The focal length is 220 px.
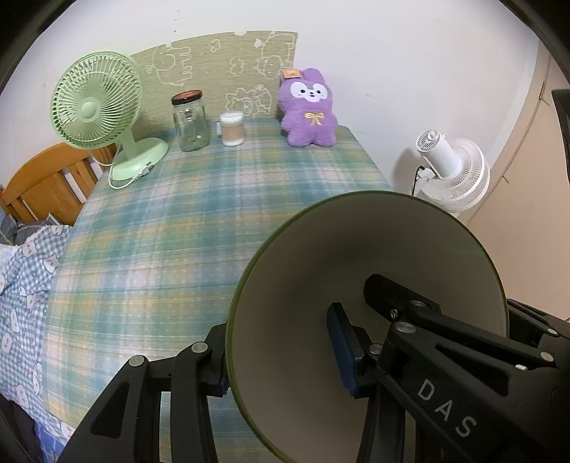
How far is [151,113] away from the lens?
0.441 meters

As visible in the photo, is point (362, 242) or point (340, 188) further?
point (340, 188)

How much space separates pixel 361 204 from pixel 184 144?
48.5 centimetres

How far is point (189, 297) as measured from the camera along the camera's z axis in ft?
0.852

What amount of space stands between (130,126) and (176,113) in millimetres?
107

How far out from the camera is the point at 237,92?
1.517 ft

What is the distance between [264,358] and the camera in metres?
0.084

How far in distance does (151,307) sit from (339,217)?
26.8cm

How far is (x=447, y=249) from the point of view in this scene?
3.58 inches

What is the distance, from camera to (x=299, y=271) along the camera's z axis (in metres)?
0.105

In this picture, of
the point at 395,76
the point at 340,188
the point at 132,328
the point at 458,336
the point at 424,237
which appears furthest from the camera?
the point at 395,76

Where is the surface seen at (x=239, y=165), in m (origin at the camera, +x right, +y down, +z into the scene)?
(-0.098, -0.172, 0.421)

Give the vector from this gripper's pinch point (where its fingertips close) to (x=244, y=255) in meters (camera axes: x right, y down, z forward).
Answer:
(-0.060, -0.026, 0.171)

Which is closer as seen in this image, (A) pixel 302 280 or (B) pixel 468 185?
(A) pixel 302 280

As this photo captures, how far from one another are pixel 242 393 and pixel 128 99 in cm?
45.7

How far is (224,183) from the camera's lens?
38.6 centimetres

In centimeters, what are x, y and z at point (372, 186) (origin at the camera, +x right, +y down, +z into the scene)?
(17.4, -12.7, 41.2)

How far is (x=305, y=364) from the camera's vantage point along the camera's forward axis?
0.333 ft

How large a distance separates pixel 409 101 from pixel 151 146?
2.561ft

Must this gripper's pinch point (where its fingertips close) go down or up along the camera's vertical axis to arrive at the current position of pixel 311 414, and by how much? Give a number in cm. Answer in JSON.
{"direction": "down", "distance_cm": 4.4}

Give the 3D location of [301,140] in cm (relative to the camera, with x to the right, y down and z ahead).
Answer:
(3.3, -24.9, 45.8)

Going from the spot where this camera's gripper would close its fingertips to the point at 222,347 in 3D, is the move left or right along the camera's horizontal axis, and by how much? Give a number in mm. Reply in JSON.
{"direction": "left", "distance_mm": 26}

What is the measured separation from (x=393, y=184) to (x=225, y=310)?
854 mm

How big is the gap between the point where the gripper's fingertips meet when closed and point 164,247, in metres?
0.255

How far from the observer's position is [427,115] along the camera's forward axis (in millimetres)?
550

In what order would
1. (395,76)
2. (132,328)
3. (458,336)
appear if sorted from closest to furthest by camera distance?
(458,336) → (132,328) → (395,76)

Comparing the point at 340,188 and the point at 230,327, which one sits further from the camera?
the point at 340,188
